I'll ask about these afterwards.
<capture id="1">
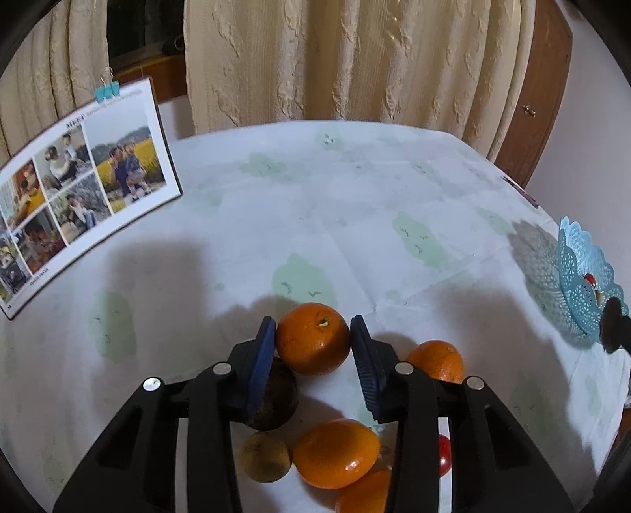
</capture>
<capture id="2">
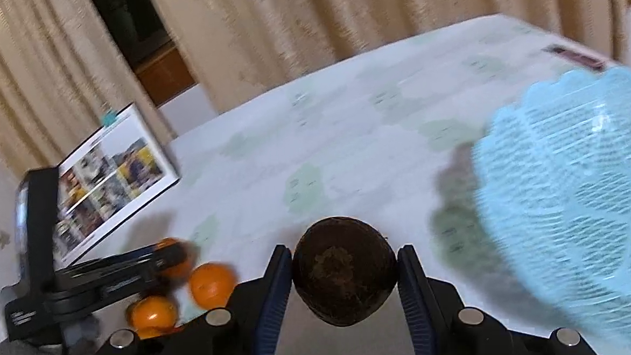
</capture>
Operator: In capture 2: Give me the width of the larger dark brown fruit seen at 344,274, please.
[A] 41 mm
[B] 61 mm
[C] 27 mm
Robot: [A] 41 mm
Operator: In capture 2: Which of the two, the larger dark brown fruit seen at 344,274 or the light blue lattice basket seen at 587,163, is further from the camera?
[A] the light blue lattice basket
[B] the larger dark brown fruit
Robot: [A] the light blue lattice basket
